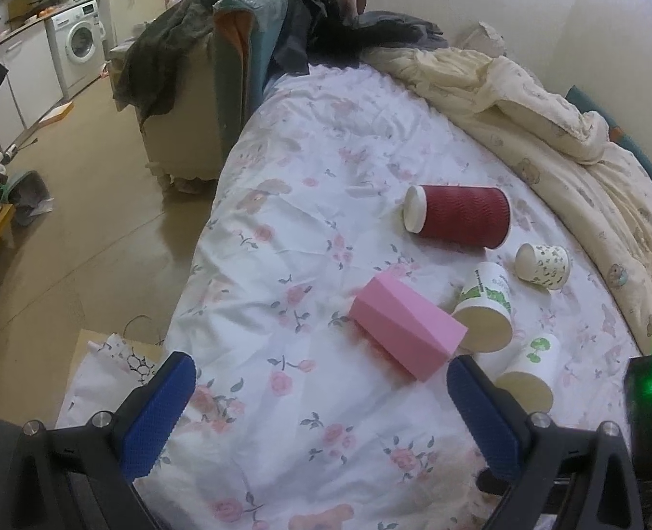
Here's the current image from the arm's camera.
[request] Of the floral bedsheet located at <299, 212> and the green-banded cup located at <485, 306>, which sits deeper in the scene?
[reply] the floral bedsheet
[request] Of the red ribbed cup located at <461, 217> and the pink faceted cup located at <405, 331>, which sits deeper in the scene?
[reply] the red ribbed cup
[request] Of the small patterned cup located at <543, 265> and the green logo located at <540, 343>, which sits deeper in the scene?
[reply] the small patterned cup
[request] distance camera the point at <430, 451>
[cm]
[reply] about 21.6 cm
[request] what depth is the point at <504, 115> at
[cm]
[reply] about 50.8 cm
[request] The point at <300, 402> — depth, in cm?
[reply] about 21.8 cm
